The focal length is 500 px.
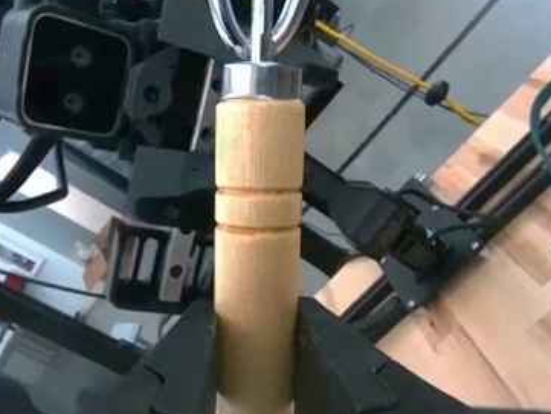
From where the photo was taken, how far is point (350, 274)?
0.84 m

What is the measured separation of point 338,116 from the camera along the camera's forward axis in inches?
134.04

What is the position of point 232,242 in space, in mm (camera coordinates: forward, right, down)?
(93, -8, 7)

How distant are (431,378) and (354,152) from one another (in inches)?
95.43

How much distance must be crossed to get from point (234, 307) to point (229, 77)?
0.04 m

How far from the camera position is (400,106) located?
2.86 metres

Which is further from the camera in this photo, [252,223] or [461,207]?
[461,207]

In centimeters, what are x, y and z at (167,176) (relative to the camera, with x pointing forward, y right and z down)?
(18.1, -4.1, -1.1)

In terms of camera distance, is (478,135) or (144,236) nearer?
(144,236)

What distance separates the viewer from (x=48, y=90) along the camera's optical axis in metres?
0.19

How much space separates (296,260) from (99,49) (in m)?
0.14

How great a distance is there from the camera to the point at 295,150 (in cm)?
9.4

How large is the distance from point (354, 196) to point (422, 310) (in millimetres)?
191

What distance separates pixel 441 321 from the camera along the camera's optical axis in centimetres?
64.7

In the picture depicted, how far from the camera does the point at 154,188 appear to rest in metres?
0.18

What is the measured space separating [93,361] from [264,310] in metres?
0.64

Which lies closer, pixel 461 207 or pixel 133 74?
pixel 133 74

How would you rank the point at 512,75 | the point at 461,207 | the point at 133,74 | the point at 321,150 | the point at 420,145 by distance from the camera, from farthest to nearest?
the point at 321,150, the point at 420,145, the point at 512,75, the point at 461,207, the point at 133,74

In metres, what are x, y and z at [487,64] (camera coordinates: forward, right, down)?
(2.358, 0.913, -0.617)

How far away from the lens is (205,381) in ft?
0.23

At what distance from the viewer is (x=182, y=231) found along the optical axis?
0.21 m

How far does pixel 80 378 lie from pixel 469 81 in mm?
2235

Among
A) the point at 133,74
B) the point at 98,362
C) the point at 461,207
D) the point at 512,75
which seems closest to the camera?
the point at 133,74
